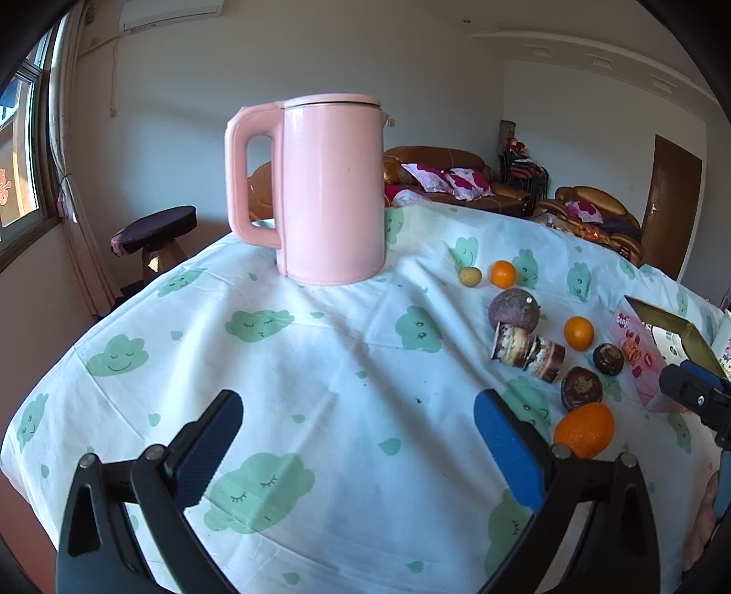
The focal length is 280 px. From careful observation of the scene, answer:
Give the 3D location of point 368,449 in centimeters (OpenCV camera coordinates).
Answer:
(0.6, 8.2, 15.4)

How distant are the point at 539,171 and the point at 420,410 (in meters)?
4.479

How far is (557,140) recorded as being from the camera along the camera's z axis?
9.248ft

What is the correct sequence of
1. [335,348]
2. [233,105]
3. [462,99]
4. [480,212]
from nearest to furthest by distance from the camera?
[335,348] < [480,212] < [233,105] < [462,99]

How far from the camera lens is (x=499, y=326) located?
0.210 m

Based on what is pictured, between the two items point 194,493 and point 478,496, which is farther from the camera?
point 478,496

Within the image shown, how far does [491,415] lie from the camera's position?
8.7 cm

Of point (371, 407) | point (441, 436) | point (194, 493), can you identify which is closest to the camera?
point (194, 493)

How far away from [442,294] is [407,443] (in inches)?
6.76

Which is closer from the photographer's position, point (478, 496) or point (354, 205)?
point (478, 496)

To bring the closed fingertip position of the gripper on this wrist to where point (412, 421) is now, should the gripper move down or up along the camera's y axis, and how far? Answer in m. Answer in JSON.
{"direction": "down", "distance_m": 0.036}

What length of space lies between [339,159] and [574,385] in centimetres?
29.7

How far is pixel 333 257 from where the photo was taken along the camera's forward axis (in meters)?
0.309

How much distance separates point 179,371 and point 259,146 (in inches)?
87.31

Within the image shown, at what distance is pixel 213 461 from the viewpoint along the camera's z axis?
74 millimetres

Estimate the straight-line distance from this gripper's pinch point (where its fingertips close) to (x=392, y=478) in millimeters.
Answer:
63

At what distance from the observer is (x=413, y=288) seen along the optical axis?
30.8cm

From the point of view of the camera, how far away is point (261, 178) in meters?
1.398

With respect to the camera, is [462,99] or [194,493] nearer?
[194,493]

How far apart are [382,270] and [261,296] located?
0.503ft

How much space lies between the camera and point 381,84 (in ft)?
6.888

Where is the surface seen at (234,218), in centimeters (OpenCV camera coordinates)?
(-13.5, -10.3, 27.3)

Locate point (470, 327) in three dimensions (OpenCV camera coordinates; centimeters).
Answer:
(10.7, 1.4, 25.0)

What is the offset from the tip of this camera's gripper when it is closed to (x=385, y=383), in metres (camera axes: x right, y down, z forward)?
(0.020, 0.016, 0.067)

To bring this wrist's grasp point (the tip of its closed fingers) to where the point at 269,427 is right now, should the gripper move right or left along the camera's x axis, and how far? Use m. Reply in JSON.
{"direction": "left", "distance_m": 0.057}

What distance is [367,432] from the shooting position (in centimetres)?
16.5

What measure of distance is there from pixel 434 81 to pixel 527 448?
373.1 centimetres
